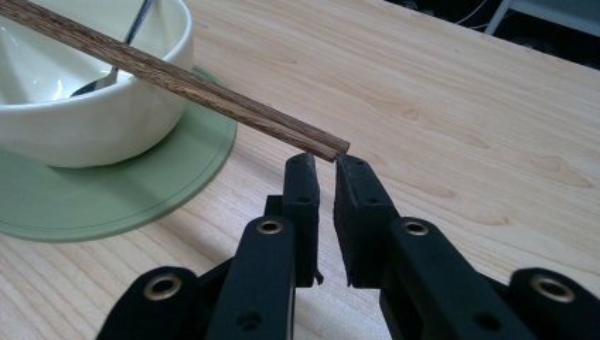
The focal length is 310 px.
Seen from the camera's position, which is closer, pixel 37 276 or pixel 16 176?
pixel 37 276

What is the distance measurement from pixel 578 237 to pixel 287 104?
19.8 centimetres

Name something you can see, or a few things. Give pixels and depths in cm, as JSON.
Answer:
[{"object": "chopsticks", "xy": [197, 88], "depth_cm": 9.8}]

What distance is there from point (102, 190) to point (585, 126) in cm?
34.4

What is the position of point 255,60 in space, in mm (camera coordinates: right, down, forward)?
(-37, -93, 261)

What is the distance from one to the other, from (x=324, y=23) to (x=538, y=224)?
25.2 centimetres

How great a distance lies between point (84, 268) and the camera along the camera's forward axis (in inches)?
5.67

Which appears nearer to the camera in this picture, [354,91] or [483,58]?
[354,91]

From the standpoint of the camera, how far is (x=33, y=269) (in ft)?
0.465

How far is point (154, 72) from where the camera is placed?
102mm

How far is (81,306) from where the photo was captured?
5.26 inches

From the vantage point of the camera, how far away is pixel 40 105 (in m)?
0.112

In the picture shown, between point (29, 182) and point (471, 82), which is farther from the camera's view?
point (471, 82)

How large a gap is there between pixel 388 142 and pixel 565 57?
6.096ft

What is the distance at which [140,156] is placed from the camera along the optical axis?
182mm

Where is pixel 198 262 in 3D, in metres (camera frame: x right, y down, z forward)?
(-0.049, 0.045, 0.150)

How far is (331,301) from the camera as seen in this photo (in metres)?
0.144

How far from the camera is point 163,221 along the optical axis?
0.531 ft
